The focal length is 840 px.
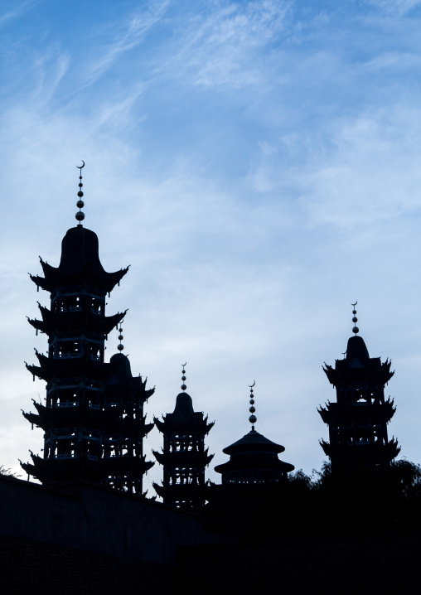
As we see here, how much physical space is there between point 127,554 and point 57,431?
40455 millimetres

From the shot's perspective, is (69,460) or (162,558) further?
(69,460)

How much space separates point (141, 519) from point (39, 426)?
40.3 m

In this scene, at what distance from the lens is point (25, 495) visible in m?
22.6

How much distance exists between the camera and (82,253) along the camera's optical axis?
7144cm

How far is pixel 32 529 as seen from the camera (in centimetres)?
2262

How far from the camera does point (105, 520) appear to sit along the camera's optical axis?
25500 millimetres

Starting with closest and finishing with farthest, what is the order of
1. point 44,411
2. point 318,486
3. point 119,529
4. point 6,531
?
point 6,531 → point 119,529 → point 318,486 → point 44,411

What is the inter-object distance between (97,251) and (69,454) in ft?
59.4

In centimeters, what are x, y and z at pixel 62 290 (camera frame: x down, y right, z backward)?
(-59, -1230, -6950)

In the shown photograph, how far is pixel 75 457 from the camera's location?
2552 inches

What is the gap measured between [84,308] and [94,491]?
43.6m

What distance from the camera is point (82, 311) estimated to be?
68.1m

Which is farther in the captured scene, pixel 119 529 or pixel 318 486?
pixel 318 486

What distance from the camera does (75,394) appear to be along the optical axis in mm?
67312

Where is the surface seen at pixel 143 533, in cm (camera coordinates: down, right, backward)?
(769, -218, -2728)

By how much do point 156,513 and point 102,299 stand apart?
43.3 meters

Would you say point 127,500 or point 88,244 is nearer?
point 127,500

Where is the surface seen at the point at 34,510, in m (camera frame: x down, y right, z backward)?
(5.81, -4.80, -22.78)

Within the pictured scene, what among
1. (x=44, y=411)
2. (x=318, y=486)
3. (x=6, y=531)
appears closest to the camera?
(x=6, y=531)

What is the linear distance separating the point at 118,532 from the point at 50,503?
3372 millimetres

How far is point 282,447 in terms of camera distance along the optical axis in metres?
79.0

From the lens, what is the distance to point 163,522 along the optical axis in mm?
28578
